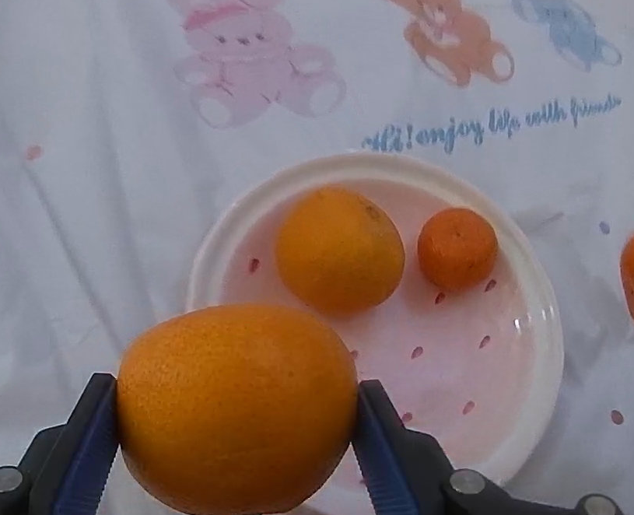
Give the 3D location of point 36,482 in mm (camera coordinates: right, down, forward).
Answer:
(-46, 39, 65)

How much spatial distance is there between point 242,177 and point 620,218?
27.8cm

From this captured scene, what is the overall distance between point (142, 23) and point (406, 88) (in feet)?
0.638

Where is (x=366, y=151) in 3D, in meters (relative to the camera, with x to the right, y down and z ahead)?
(0.030, -0.061, 0.275)

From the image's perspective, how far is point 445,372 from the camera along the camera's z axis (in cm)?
24.9

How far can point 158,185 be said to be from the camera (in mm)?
255

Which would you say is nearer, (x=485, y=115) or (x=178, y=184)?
(x=178, y=184)

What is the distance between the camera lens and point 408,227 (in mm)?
278

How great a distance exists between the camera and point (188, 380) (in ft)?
0.302

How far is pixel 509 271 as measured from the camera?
26.6cm

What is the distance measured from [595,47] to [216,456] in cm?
50.7

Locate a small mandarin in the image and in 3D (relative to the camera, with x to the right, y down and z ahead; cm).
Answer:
(458, 247), at (7.6, -0.5, 24.8)

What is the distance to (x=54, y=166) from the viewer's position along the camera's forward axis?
24.1 centimetres

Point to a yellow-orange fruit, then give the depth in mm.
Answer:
[339,250], 216 mm

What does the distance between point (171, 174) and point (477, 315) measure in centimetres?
19.2

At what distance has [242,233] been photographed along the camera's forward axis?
243mm

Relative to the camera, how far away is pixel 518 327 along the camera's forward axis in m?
0.255

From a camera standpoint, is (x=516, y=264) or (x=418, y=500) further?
(x=516, y=264)

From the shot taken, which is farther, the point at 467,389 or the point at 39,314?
the point at 467,389
